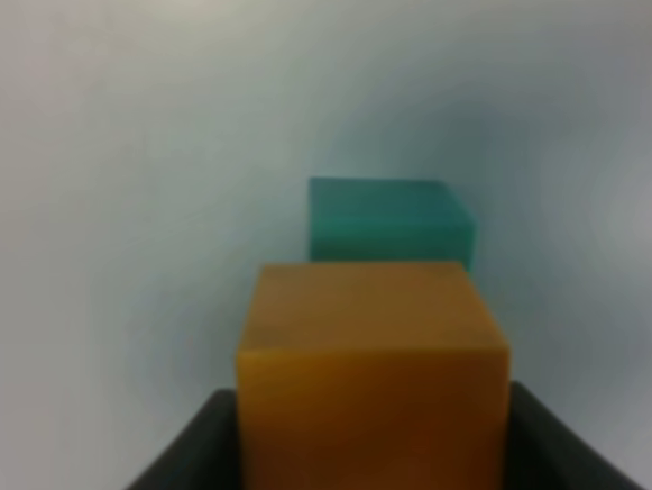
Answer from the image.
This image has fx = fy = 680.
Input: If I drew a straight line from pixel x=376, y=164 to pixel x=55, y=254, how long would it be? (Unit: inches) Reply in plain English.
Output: Best guess: 3.7 inches.
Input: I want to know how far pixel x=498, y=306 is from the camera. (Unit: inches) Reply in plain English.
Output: Maybe 8.5 inches.
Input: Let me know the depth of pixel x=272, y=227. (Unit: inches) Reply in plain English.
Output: It's roughly 7.8 inches from the lens.
